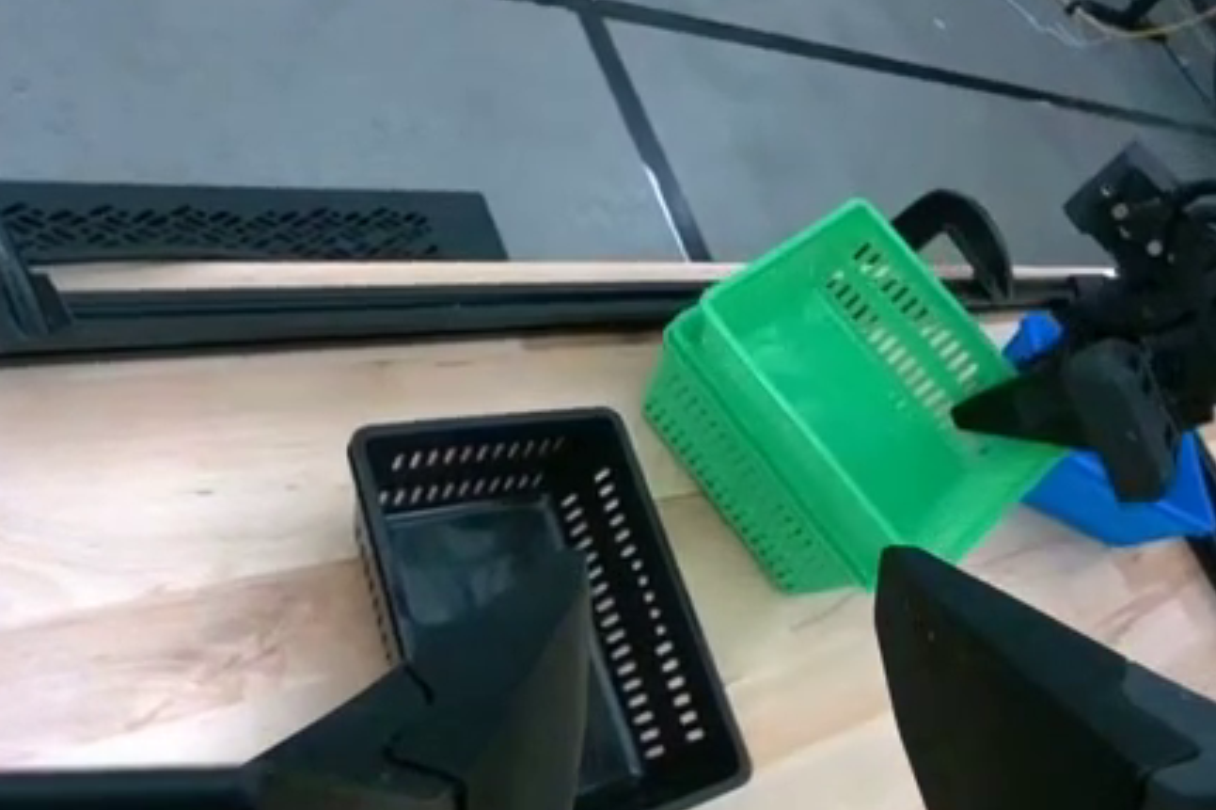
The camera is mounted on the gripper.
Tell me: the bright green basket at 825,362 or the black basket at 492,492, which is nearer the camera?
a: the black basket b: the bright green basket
a: the black basket
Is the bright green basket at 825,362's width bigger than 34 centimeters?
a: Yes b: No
b: No
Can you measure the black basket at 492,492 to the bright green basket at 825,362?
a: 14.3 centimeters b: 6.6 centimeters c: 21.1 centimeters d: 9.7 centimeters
c: 21.1 centimeters
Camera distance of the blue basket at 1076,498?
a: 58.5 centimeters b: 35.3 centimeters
a: 58.5 centimeters
